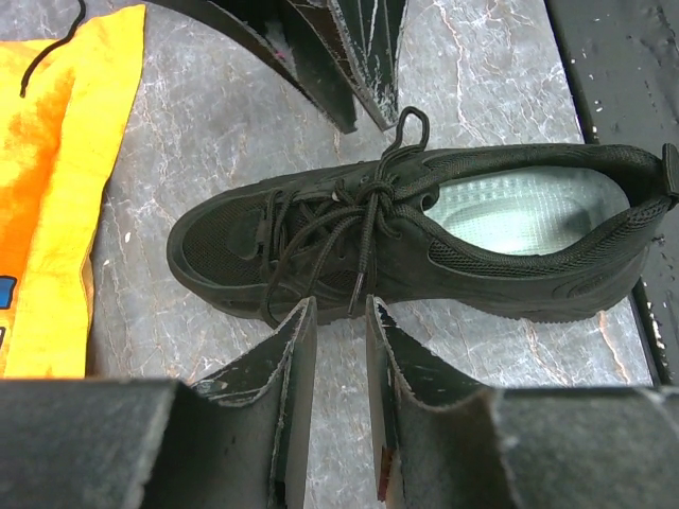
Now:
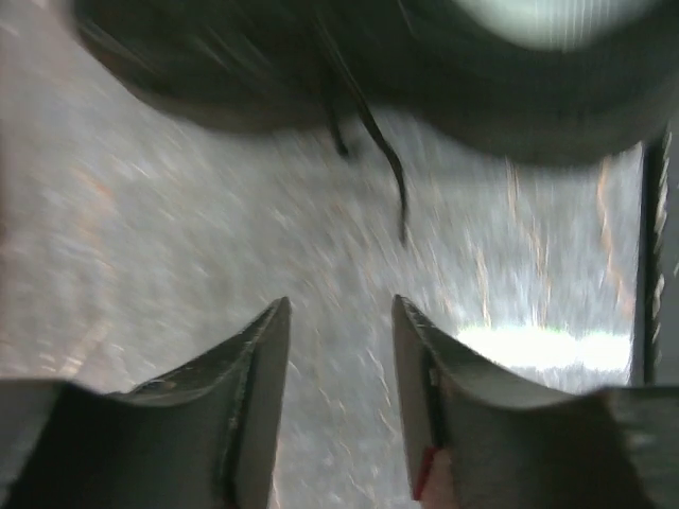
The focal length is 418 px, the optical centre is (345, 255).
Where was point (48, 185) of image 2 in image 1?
hidden
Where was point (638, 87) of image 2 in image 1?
[604, 276]
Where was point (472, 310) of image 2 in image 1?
hidden
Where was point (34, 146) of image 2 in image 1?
[126, 353]
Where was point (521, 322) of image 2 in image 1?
hidden
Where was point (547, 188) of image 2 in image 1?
[559, 333]
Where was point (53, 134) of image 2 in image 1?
[142, 340]
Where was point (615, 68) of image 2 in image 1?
[584, 273]
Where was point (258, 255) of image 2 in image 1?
[326, 424]
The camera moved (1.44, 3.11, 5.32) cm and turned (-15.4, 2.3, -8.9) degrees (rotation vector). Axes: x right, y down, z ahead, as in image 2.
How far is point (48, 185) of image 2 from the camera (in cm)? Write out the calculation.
In image 1: hidden, so can't triangulate
Depth ≈ 25.9 cm
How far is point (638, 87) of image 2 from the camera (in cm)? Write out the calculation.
In image 1: (604, 276)
Lens distortion: small
Corrected for the turn = (604, 276) rotated by (15.4, -2.3, 8.9) degrees = (586, 202)
Disparity in y = 202 - 87 = 115 px
Pixels from centre = 202 - 255 = -53 px
Depth = (focal length · move down - pixels from centre · move ahead) / disparity = (418 · 3.11 - (-53) · 5.32) / 115 = (1299.98 - (-281.96)) / 115 = 1581.94 / 115 = 13.8 cm
